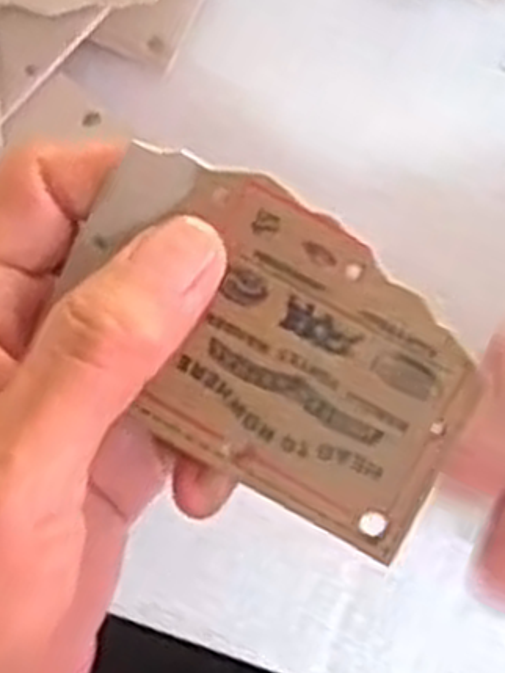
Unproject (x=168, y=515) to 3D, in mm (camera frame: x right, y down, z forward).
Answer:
(-20, 43, 308)

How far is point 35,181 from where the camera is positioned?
246mm

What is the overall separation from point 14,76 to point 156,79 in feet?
0.129

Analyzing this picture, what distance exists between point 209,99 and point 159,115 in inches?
0.59

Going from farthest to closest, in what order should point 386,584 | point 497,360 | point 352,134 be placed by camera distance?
point 352,134, point 386,584, point 497,360

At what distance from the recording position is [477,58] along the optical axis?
1.140 feet

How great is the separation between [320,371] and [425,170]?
0.369 feet

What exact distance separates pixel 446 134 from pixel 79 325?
0.155 m

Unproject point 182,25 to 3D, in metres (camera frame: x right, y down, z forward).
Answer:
(-0.020, -0.088, 0.347)

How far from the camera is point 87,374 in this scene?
224 mm

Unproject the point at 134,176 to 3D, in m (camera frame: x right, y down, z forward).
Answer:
(-0.023, -0.032, 0.245)

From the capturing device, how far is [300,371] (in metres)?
0.248

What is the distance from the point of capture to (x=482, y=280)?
1.083ft

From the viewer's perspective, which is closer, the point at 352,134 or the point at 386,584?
the point at 386,584

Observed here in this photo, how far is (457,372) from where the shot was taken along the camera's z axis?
24.3 cm

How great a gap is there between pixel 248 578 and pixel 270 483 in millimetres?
63

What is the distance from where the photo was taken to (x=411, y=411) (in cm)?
24.7

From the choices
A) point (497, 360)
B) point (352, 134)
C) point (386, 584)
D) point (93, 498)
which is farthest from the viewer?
point (352, 134)

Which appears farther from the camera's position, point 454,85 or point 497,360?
point 454,85

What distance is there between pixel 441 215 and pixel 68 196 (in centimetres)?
12.6

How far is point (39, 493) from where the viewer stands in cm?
22.0

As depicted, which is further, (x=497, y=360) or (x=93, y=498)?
(x=93, y=498)

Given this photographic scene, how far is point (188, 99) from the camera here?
34.2 centimetres
